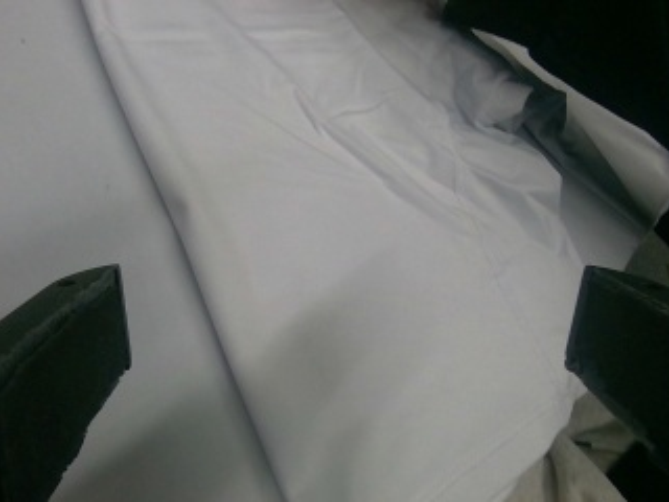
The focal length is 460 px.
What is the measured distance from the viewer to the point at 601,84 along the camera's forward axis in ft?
0.804

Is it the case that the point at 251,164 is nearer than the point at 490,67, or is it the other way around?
the point at 251,164

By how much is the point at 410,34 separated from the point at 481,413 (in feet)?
0.698

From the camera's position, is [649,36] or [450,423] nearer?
[450,423]

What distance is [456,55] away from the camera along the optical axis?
0.267 m

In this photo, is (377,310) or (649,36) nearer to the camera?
(377,310)

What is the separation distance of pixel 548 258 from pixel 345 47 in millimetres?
155

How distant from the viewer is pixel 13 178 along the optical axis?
0.135 meters

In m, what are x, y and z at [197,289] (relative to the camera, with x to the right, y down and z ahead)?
(-0.045, 0.013, 0.147)

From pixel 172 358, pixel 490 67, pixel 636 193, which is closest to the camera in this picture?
pixel 172 358

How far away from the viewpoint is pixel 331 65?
9.16 inches

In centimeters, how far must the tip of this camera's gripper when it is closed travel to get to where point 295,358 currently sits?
4.9

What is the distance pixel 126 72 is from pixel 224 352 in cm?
11.7

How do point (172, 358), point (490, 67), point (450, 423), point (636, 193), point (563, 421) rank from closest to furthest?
point (172, 358)
point (450, 423)
point (563, 421)
point (490, 67)
point (636, 193)

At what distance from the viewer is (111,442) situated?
0.116m

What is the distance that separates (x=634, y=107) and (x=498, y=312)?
13.6 centimetres

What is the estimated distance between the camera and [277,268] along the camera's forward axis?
164mm

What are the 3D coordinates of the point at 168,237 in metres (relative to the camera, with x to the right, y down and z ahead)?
(-0.056, -0.005, 0.150)

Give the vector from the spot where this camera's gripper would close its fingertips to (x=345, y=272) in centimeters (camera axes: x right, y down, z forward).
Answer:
(0.2, 0.1, 6.3)

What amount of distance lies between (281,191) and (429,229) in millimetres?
72

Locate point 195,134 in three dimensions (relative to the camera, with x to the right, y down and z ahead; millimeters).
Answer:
(-54, -45, 175)

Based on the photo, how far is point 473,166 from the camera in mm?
240

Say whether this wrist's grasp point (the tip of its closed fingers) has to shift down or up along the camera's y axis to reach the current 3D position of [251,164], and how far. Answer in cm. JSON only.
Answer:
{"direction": "up", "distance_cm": 4.2}

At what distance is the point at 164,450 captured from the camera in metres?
0.121

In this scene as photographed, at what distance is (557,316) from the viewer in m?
0.223

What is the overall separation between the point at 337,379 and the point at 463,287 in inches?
3.08

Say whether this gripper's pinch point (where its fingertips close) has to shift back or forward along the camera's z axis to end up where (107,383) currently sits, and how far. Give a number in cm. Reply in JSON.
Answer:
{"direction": "back", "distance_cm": 3.9}
